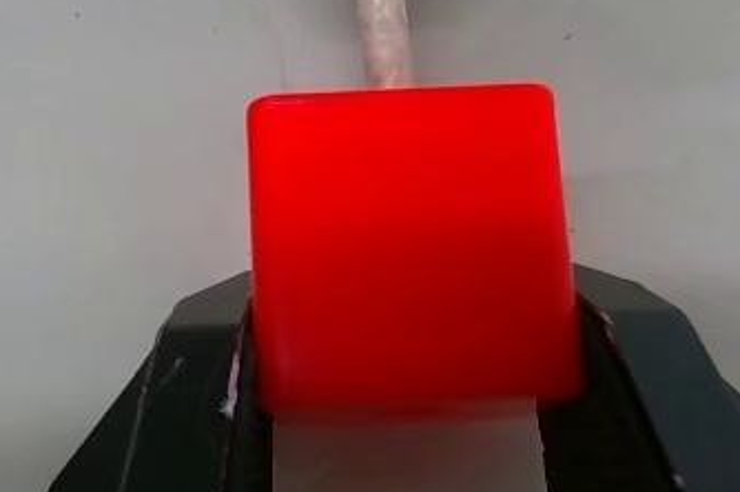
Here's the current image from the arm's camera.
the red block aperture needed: 1.1 inches
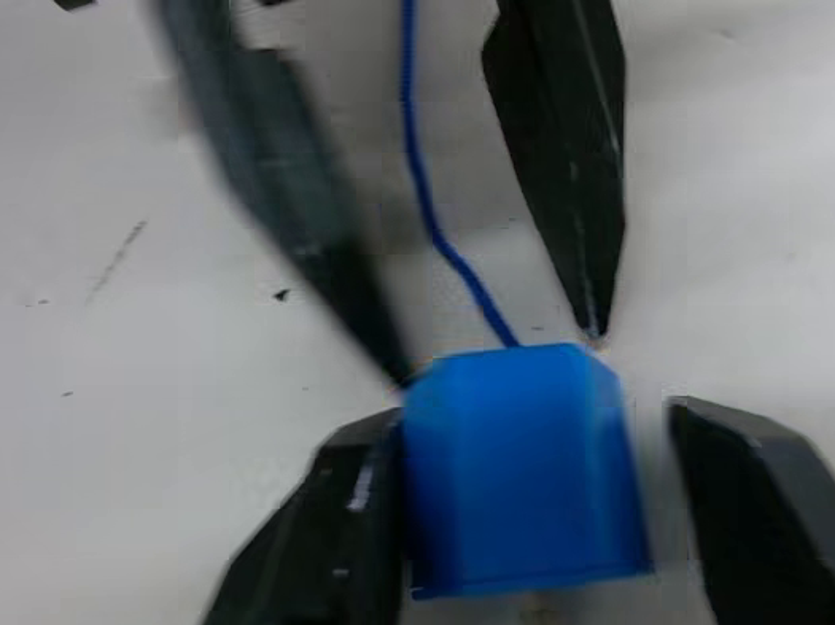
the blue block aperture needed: 1.2 inches
